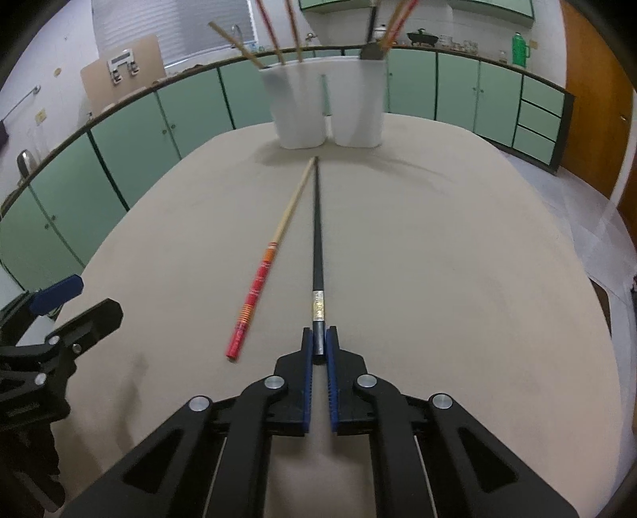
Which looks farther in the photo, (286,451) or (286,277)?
(286,277)

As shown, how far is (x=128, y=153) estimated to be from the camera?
91.5 cm

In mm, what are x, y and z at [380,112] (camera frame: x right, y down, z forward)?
(75, -192, 244)

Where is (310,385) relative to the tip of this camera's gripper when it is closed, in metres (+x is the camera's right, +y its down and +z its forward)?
(-0.004, 0.006, -0.045)

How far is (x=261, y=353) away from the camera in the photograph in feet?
0.409

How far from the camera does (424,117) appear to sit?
1724 millimetres

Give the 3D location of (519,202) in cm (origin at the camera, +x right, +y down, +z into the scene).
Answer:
(20.9, -7.2, 18.3)

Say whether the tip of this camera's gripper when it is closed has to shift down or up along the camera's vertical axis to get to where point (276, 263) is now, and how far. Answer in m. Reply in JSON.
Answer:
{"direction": "up", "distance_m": 0.042}

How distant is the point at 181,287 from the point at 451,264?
0.193 m

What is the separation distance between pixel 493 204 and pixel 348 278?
165 millimetres

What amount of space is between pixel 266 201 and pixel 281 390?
0.598ft

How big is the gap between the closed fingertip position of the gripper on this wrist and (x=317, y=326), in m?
0.007

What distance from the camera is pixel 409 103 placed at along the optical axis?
1.711 meters

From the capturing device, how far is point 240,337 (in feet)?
0.425

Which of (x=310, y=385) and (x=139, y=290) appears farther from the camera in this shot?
(x=139, y=290)

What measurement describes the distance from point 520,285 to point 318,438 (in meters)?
0.157

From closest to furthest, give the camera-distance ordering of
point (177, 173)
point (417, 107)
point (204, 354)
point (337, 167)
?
point (204, 354), point (337, 167), point (177, 173), point (417, 107)

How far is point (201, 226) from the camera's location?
0.693 feet

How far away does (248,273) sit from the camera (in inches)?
6.41

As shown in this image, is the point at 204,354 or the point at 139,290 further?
the point at 139,290

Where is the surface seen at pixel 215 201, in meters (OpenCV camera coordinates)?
(-0.111, -0.075, 0.237)

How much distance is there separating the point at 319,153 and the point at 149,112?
4.359 feet

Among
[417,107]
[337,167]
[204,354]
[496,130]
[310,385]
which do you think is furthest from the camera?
[417,107]

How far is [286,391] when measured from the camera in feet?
0.252

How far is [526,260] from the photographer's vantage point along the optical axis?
0.452 ft

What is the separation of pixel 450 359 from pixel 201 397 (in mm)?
115

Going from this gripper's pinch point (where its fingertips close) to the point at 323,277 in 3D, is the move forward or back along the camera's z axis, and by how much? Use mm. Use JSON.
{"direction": "forward", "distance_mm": 24}
